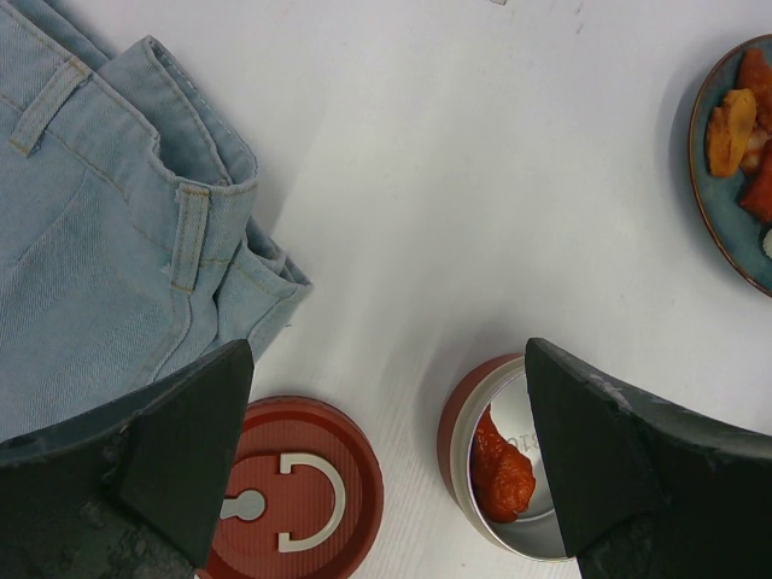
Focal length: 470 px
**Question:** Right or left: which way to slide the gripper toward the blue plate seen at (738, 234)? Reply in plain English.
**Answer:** Measured against the claw, the blue plate seen at (738, 234) lies right.

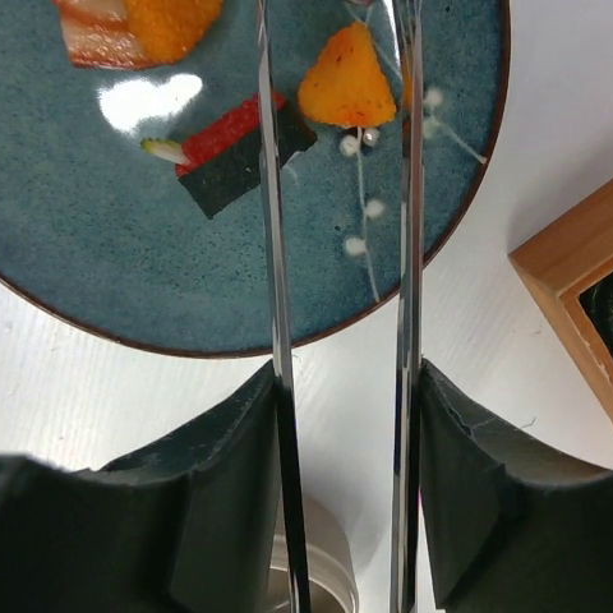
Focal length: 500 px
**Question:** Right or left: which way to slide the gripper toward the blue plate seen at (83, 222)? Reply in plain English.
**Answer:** Measured against the claw, the blue plate seen at (83, 222) lies left.

